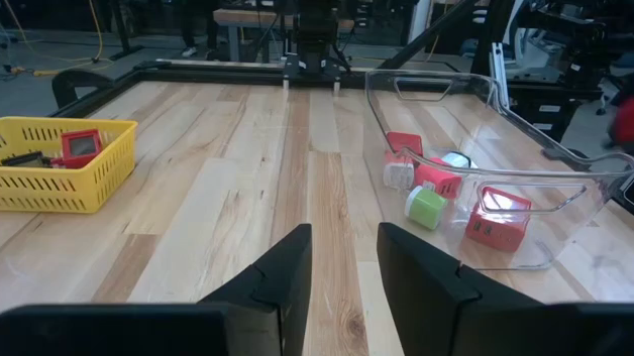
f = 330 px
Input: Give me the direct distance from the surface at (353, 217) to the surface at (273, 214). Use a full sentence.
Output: The direct distance between the surface at (353, 217) and the surface at (273, 214) works out to 8.4 cm.
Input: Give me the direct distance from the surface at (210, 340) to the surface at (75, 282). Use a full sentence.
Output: The direct distance between the surface at (210, 340) and the surface at (75, 282) works out to 28.9 cm.
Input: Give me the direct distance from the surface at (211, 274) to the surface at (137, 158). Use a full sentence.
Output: The direct distance between the surface at (211, 274) and the surface at (137, 158) works out to 23.1 cm.
